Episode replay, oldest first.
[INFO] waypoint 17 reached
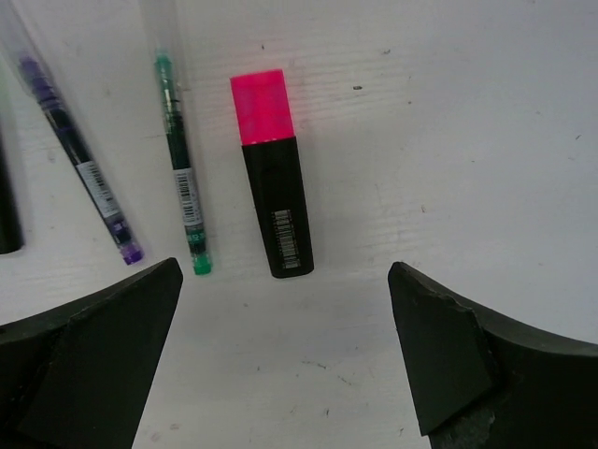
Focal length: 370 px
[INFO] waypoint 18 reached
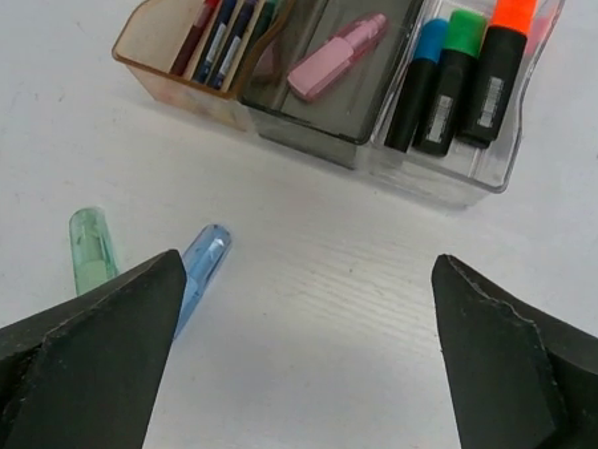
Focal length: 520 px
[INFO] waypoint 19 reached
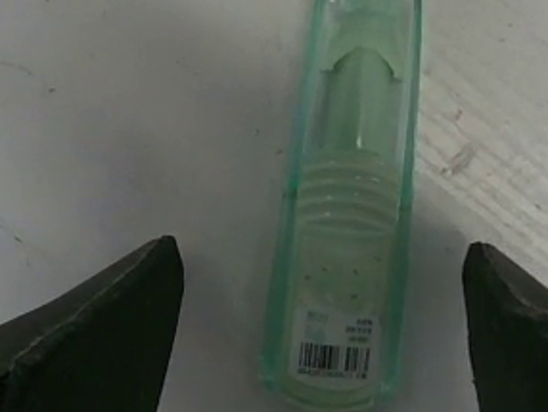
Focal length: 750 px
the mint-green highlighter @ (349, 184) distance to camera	140 mm.
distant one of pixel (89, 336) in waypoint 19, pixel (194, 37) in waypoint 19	Pixel (194, 37) in waypoint 19.
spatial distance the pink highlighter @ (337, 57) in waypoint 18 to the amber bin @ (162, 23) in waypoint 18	118 mm.
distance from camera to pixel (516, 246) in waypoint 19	151 mm.
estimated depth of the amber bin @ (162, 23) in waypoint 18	343 mm.
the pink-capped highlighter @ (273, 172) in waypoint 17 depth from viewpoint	182 mm.
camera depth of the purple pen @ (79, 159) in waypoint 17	186 mm.
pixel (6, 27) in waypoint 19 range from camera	152 mm.
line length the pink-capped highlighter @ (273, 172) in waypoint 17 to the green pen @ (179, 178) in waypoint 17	50 mm.
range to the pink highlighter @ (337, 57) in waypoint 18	351 mm.
